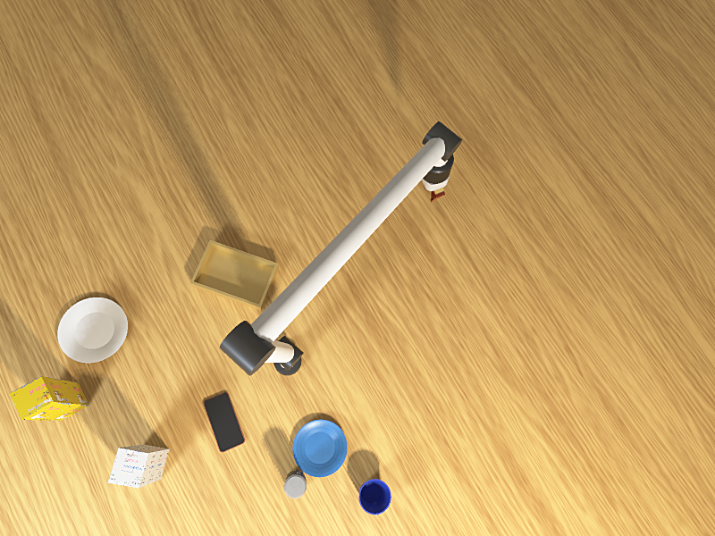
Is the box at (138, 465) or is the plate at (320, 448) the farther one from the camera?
The plate is further.
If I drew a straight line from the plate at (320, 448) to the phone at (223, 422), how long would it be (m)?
0.26 m or so.
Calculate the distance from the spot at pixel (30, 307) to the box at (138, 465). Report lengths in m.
Approximately 0.57 m.
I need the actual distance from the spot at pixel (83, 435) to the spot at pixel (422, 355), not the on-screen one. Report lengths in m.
Around 0.91 m.
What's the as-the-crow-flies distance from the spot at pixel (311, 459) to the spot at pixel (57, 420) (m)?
Close to 0.64 m.
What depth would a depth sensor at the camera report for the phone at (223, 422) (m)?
Looks like 1.32 m.
